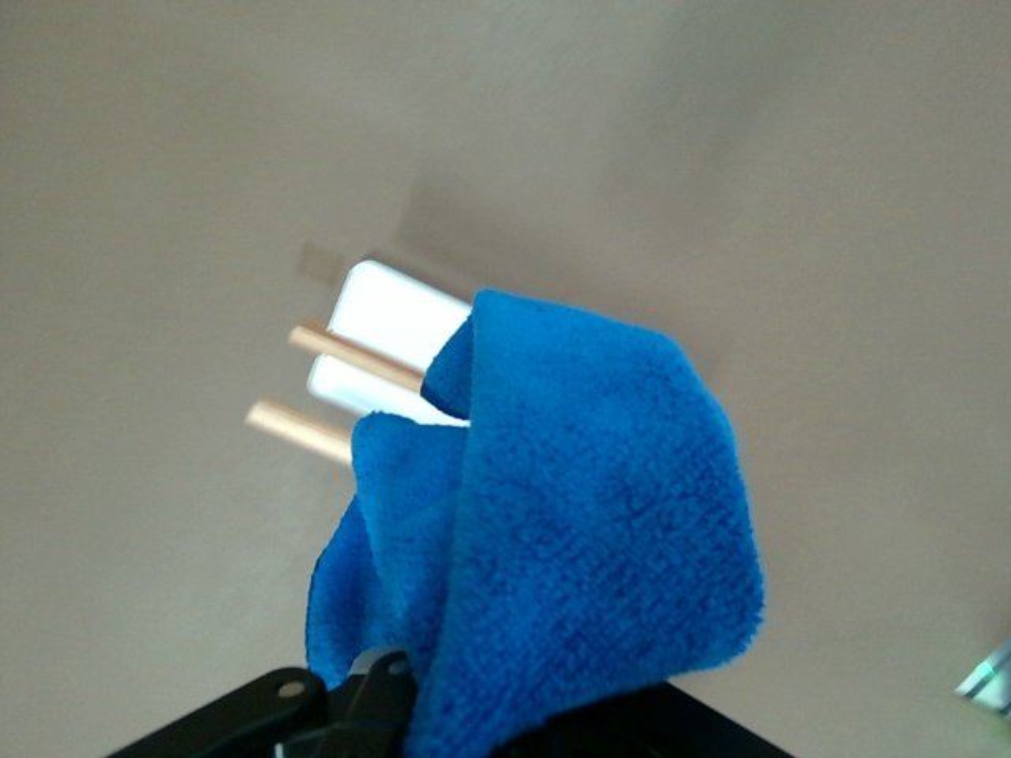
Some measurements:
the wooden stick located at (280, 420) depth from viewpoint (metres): 0.320
